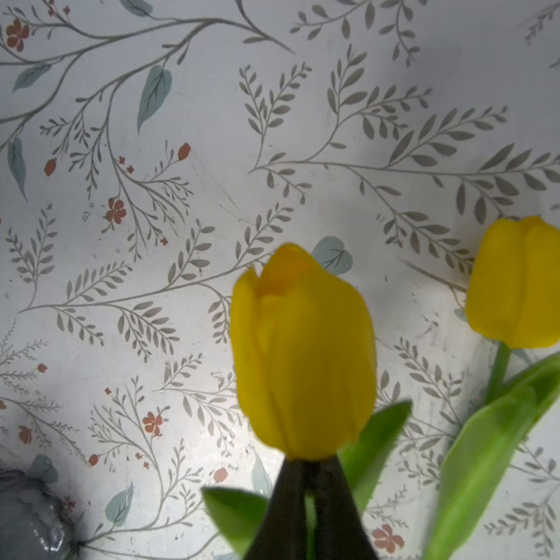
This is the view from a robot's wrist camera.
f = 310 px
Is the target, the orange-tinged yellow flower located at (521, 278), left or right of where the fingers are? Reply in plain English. To center on the orange-tinged yellow flower located at (521, 278), the arm must translate right.
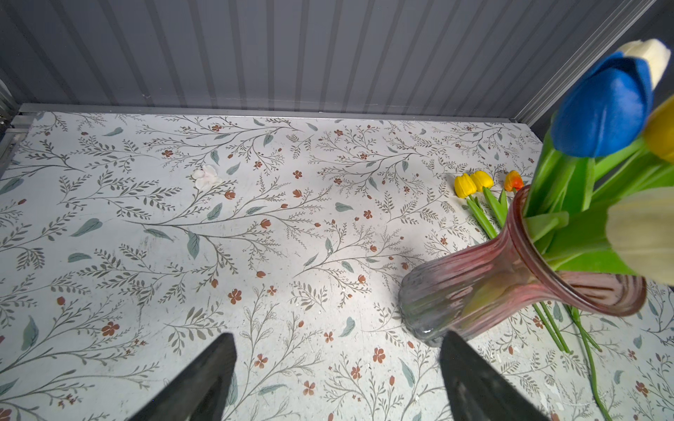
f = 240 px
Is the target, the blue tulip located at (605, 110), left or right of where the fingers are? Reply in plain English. To center on the blue tulip located at (605, 110), the arm must translate right.
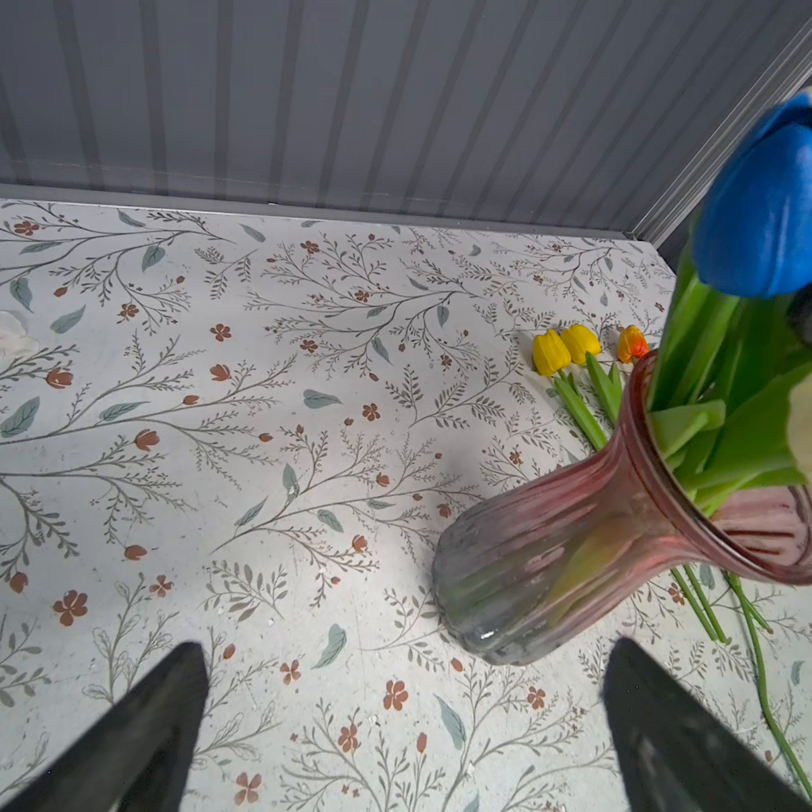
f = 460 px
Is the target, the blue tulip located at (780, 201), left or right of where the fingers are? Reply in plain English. To center on the blue tulip located at (780, 201), the arm must translate right.
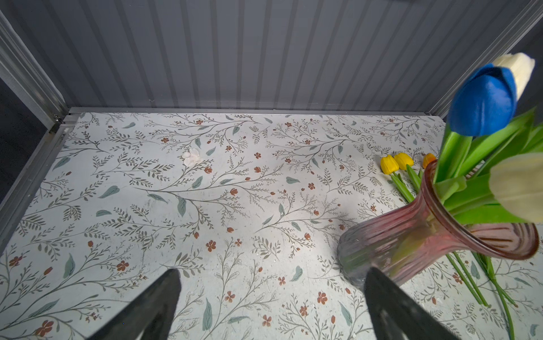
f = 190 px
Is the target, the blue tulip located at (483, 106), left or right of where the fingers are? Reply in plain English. To center on the blue tulip located at (483, 106), the arm must translate right.
